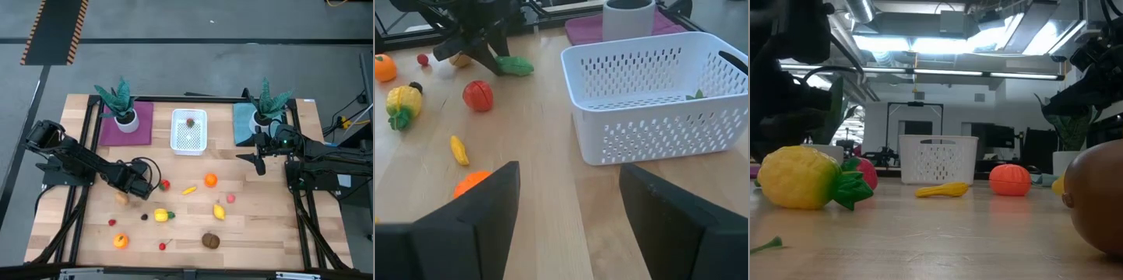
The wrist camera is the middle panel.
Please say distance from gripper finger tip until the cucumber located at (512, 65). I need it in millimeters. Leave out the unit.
395
